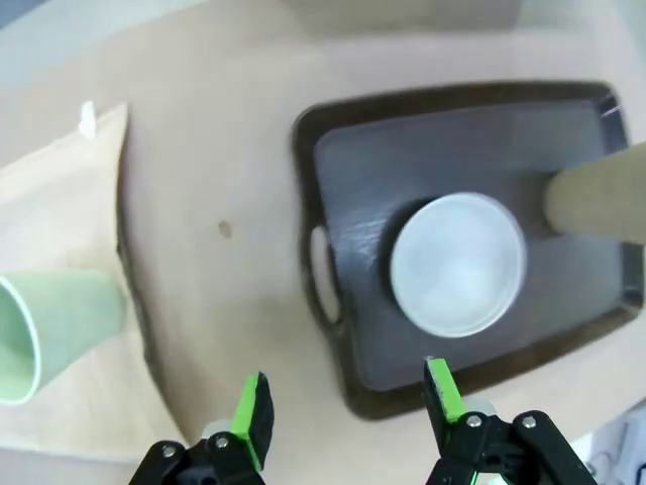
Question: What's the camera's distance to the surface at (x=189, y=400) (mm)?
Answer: 320 mm.

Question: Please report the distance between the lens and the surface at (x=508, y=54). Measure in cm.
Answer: 32.0 cm.

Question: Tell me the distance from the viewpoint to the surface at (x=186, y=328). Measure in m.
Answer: 0.315 m.

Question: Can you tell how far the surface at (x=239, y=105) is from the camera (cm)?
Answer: 31.0 cm.

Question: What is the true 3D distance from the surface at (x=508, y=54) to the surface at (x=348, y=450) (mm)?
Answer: 463 mm.

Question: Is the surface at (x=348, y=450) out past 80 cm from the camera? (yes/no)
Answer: No.

